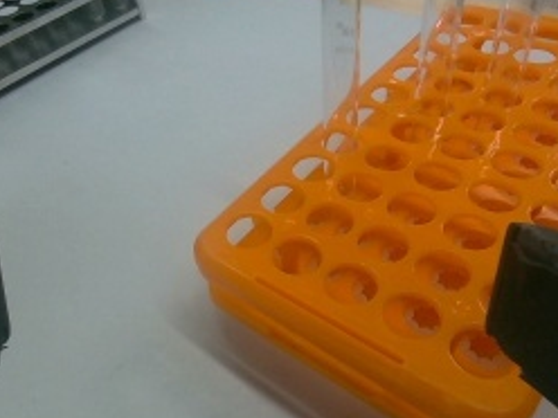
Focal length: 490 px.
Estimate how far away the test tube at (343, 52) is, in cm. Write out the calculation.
Real span ≈ 1.5 cm
Edge pixels: (322, 52), (358, 52)
Apparent span = 358 − 322 = 36 px
Distance from the camera = focal length × real span / apparent span = 490 × 1.5 / 36 = 20.4 cm
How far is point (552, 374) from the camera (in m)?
0.073
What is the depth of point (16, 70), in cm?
39.7
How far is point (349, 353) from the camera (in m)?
0.157
